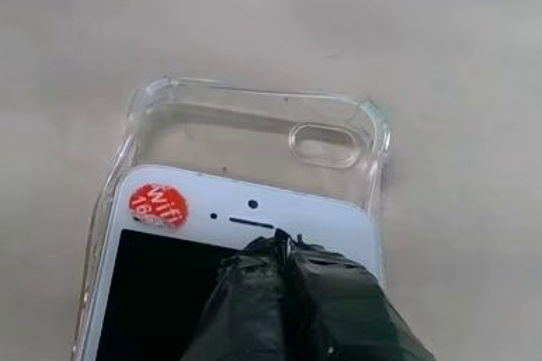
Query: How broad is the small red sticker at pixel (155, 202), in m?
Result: About 0.01 meters
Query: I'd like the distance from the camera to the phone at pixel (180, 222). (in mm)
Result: About 103 millimeters
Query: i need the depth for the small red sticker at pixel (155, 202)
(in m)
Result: About 0.10 meters
